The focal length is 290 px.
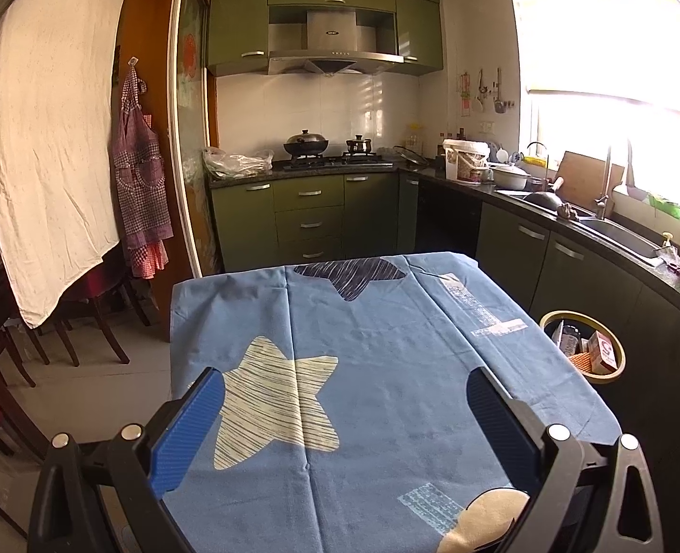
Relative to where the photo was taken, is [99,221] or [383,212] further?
[383,212]

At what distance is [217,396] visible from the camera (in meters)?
0.10

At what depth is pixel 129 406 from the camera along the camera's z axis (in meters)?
1.06

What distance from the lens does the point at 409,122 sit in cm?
229.6

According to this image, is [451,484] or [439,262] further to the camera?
[439,262]

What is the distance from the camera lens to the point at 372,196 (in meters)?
1.97

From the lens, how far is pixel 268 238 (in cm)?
193.2

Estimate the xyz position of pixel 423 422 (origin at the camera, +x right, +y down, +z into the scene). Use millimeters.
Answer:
(95, 166, 298)

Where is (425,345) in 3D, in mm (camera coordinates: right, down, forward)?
(128, 102, 418)

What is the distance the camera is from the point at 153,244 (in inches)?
46.29

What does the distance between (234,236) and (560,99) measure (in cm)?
223.0

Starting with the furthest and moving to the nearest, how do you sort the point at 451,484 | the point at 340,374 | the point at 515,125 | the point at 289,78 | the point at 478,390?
the point at 289,78, the point at 515,125, the point at 340,374, the point at 451,484, the point at 478,390

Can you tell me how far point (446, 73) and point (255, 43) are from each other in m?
1.43

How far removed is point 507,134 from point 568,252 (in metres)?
1.15

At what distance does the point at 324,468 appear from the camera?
0.25m

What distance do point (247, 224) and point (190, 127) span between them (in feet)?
2.44

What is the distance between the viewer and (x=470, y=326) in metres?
0.45
